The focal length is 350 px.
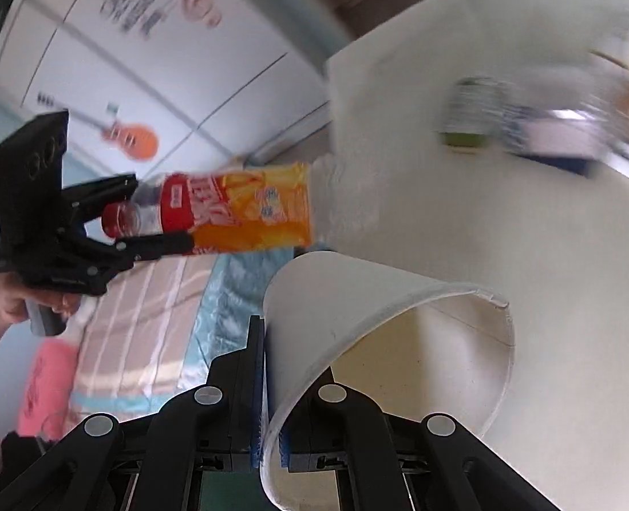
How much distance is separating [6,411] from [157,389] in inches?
58.80

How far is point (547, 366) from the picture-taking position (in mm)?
185

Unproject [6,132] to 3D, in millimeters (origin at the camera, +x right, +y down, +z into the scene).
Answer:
(-2135, -858, 1629)

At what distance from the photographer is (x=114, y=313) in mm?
1502

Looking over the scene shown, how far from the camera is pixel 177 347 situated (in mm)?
999

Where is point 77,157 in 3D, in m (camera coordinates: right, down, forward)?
(-1.805, -0.754, 2.167)

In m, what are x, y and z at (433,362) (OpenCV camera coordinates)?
(0.053, 0.047, 0.142)

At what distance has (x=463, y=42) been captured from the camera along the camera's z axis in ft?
1.25

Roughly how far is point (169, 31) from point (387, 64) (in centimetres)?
162.4

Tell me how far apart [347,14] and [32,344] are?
3.74 meters

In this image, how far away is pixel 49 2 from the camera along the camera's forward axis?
1.11 m

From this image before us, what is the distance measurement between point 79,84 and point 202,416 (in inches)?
95.44

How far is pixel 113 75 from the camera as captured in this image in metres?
1.65

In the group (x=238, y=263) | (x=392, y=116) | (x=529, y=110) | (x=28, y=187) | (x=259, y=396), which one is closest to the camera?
(x=259, y=396)

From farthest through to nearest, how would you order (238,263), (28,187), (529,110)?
(238,263), (529,110), (28,187)

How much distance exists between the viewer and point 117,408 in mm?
1078

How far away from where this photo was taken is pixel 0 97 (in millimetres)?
1555

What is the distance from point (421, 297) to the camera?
0.09 metres

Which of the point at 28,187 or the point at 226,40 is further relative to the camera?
the point at 226,40

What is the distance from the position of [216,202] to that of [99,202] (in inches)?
4.20

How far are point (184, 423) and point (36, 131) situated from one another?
0.675ft

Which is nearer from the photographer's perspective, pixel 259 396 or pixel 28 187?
pixel 259 396
